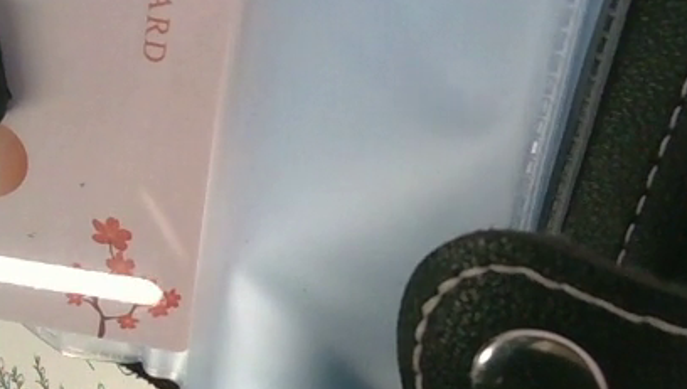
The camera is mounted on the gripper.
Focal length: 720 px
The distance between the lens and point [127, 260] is 11.3 cm.
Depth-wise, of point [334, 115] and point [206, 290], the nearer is point [334, 115].
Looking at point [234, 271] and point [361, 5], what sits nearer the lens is point [361, 5].
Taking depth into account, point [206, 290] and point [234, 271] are 0.8 cm apart.
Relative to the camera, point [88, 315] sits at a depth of 11.7 cm.
